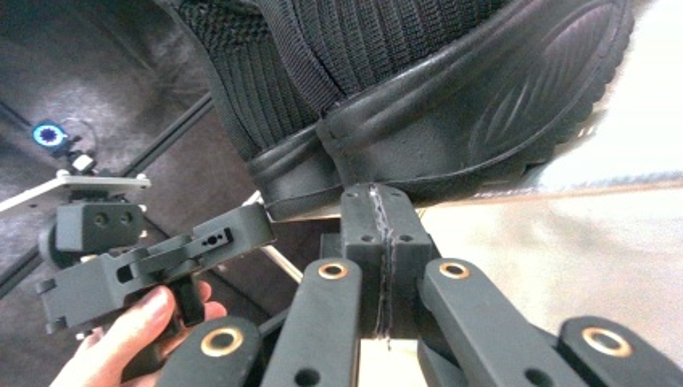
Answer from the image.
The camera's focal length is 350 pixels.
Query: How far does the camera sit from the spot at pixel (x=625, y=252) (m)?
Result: 0.264 m
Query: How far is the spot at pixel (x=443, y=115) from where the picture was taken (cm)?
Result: 13.4 cm
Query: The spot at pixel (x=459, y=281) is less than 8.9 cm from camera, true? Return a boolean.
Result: True
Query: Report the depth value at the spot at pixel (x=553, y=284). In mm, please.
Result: 286 mm
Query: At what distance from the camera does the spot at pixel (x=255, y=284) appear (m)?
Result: 1.273 m
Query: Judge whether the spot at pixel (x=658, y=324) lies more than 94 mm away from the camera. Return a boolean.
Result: True
